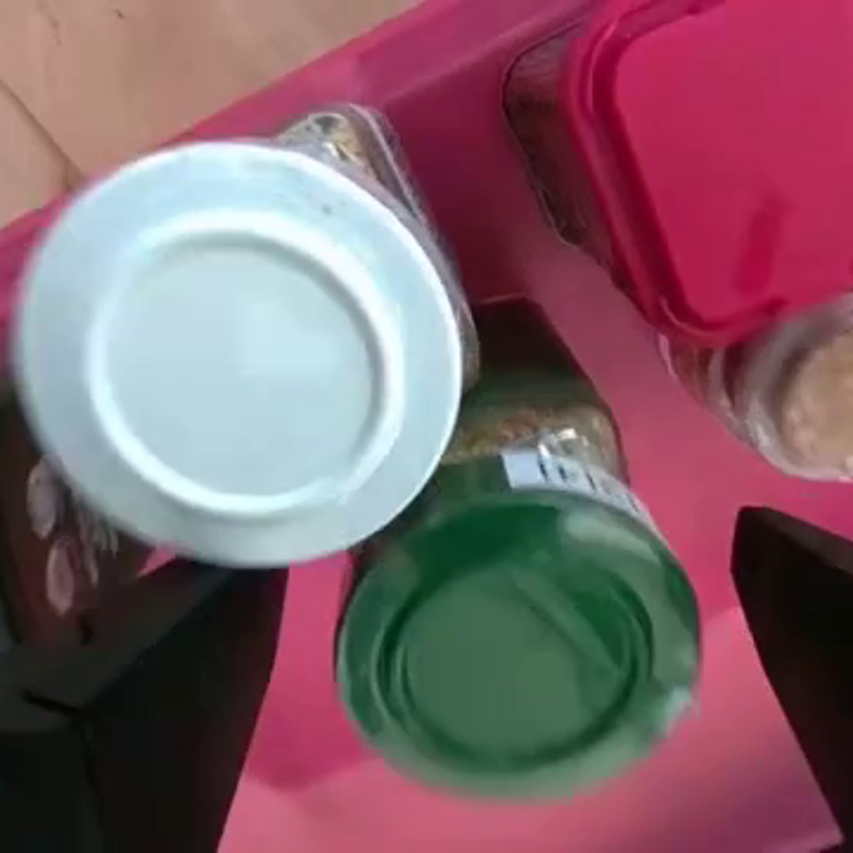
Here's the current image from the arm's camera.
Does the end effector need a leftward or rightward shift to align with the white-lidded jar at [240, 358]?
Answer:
Left.
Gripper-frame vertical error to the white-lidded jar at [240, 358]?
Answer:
3.4cm up.
